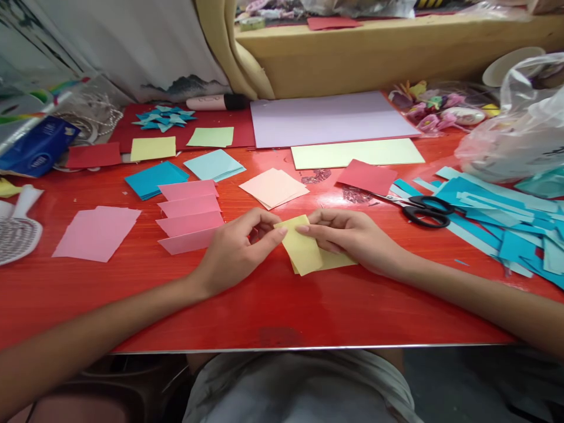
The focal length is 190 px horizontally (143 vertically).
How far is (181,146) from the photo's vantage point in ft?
1.10

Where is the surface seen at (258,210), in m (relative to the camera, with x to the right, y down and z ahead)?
(-0.023, -0.001, 0.177)

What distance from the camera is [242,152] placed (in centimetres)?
33.5

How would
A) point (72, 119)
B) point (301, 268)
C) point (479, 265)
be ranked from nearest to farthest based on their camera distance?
point (301, 268) < point (479, 265) < point (72, 119)

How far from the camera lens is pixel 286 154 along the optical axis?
0.34 meters

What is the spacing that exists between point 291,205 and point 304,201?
0.02 m

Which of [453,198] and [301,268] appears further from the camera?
[453,198]

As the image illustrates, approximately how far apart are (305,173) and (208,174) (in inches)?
6.21

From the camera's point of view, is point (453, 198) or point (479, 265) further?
point (453, 198)

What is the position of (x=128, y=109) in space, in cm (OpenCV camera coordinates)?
(-34.4, -30.3, 39.0)

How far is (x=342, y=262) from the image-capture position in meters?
0.22

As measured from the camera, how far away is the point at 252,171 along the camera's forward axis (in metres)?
0.31

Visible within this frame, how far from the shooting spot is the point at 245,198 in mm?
274

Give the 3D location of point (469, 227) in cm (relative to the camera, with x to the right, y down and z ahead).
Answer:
(23.5, 2.8, 26.2)

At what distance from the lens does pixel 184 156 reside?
0.33m

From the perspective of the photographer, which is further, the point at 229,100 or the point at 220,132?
the point at 229,100

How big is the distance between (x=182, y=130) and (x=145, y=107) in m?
0.14

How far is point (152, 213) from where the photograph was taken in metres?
0.25

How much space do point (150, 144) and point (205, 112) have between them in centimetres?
17.0

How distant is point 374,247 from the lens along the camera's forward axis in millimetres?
171

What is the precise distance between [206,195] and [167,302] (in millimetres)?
161

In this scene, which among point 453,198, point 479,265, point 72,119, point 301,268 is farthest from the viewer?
point 72,119

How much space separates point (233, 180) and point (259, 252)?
7.33 inches
